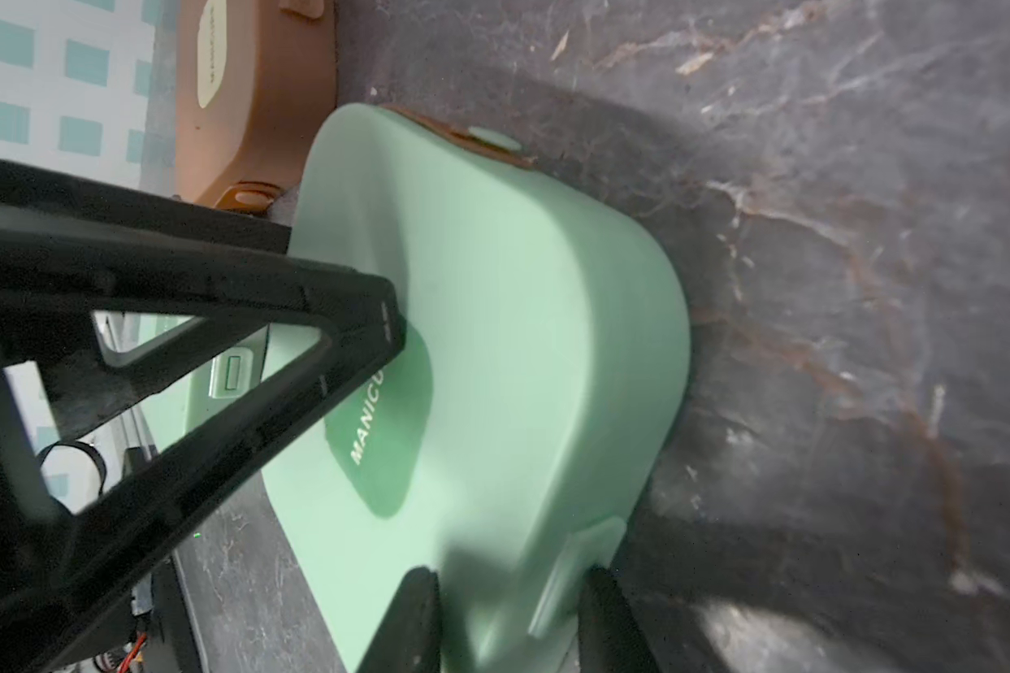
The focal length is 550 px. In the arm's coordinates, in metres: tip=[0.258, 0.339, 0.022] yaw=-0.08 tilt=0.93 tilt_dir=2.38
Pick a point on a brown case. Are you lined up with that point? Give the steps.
Brown case: pixel (262, 41)
Where the gripper would land, going straight down: (517, 616)
Error right in the image: about -0.115 m
Error up in the image: about 0.137 m
Image right, in the arm's axes = (cos(yaw), sin(yaw)) = (cos(-0.08), sin(-0.08)) = (0.997, -0.080)
Image up, in the arm's axes = (-sin(yaw), cos(yaw)) = (0.080, 0.997)
Move = error right * image right + error up * image up = -0.115 * (0.997, -0.080) + 0.137 * (0.080, 0.997) = (-0.104, 0.146) m
New position = tip + move = (0.258, 0.339) + (-0.104, 0.146) = (0.154, 0.485) m
Length of the move = sqrt((-0.104)^2 + 0.146^2) = 0.179 m
Lined up (within 0.02 m)? 0.179 >= 0.02, so no
